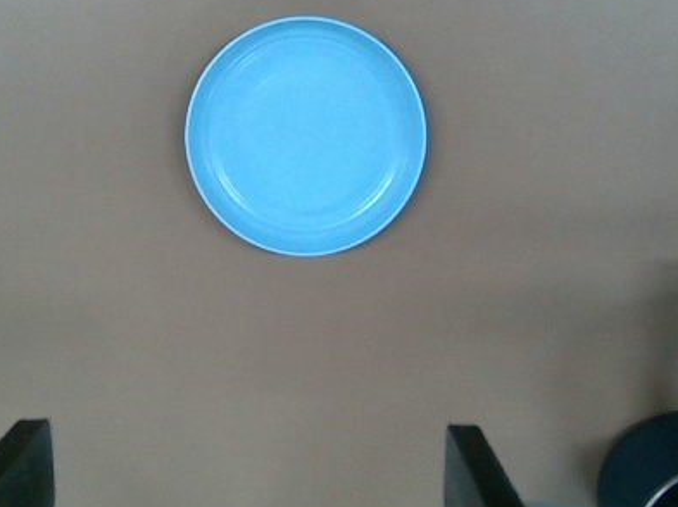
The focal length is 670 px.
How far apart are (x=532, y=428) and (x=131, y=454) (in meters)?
0.376

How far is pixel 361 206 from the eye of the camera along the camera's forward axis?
57.2 centimetres

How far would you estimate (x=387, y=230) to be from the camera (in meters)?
0.587

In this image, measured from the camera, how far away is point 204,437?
635 millimetres

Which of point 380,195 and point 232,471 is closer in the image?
point 380,195

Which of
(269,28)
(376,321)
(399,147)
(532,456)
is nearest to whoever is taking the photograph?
(269,28)

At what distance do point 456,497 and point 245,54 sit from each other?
1.487 ft

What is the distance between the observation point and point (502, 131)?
56.7 centimetres

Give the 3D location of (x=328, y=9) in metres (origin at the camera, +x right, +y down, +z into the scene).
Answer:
(-0.009, -0.200, 0.534)

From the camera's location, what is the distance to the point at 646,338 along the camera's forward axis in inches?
24.58

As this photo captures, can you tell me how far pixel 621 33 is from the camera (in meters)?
0.548

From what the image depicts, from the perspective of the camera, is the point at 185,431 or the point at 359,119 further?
the point at 185,431

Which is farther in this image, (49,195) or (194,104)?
(49,195)

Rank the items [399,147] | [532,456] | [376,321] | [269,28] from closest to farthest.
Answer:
[269,28] → [399,147] → [376,321] → [532,456]

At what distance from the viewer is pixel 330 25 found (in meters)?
0.520

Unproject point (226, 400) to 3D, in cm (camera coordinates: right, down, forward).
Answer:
(-10.5, 13.6, 62.6)

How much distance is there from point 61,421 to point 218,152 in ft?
0.985

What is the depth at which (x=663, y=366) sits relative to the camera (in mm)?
632

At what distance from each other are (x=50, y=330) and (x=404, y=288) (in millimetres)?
323

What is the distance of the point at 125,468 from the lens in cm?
64.2

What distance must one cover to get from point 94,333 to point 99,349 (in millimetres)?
15

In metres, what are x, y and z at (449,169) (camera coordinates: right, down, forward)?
(0.094, -0.072, 0.575)

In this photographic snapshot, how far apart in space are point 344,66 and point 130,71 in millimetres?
179
